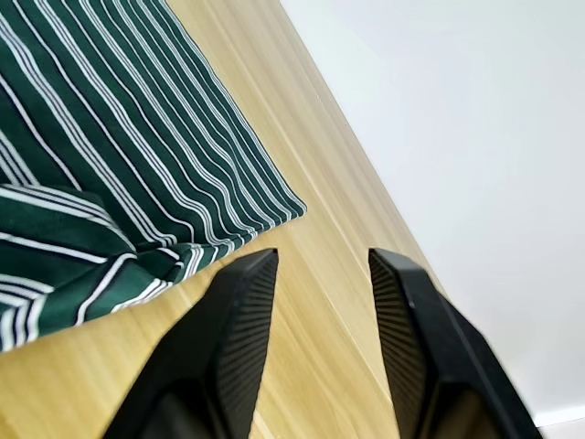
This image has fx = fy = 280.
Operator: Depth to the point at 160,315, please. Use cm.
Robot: Roughly 16.3 cm.
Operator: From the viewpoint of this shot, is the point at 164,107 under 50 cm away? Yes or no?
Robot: yes
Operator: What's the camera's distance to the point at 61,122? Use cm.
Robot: It's 16.4 cm away.
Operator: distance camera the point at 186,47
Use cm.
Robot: Estimated at 29.8 cm.
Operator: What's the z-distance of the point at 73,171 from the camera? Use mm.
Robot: The point at 73,171 sits about 158 mm away.
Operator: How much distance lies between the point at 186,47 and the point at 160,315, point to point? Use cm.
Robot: Best guess: 28.7 cm.
